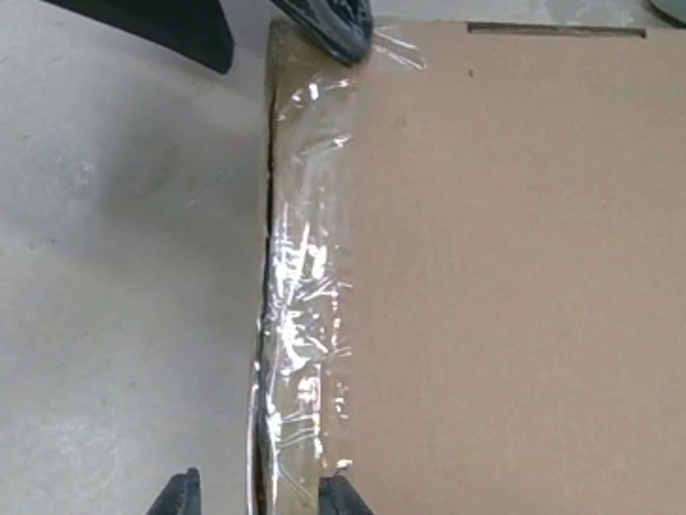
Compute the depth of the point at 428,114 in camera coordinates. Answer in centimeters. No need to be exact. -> Approximately 28 centimeters.
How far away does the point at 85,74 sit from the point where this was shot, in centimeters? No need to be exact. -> Estimated at 33 centimeters.
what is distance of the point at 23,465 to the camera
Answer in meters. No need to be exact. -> Estimated at 0.27 meters.
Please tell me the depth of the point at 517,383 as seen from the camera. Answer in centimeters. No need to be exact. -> 25 centimeters from the camera.
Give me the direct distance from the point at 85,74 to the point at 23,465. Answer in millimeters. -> I'd say 159 millimeters.
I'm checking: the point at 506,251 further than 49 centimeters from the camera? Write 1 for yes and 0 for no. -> 0
